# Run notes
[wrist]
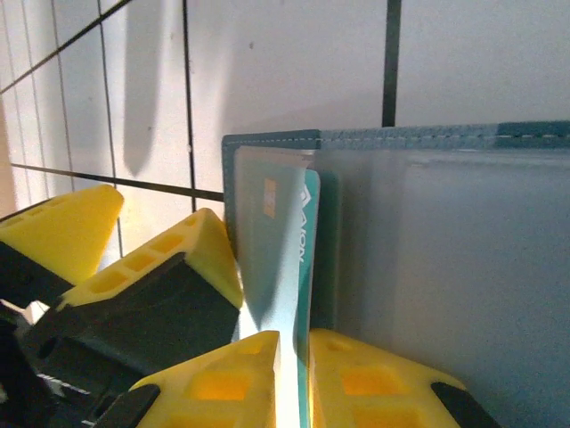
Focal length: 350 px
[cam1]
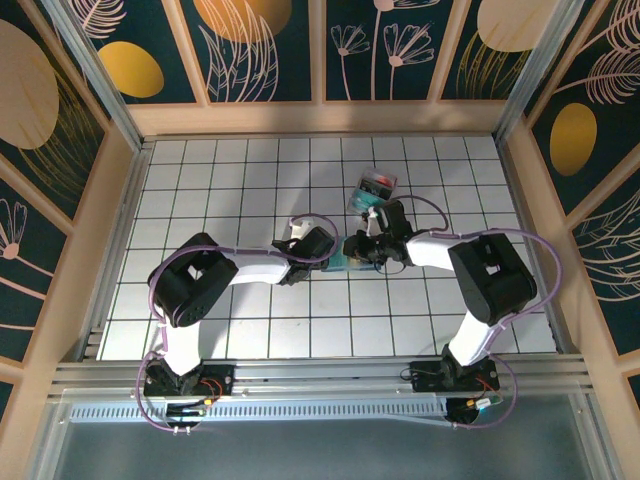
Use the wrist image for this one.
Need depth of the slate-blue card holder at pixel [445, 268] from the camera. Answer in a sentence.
From the lens, the slate-blue card holder at pixel [445, 268] is about 8.3 cm away.
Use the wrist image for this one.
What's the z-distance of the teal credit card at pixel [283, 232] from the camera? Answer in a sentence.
In camera coordinates, the teal credit card at pixel [283, 232] has a depth of 11.1 cm.
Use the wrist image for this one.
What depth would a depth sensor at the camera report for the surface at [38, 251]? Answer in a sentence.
The photo places the surface at [38, 251] at a depth of 18.5 cm.
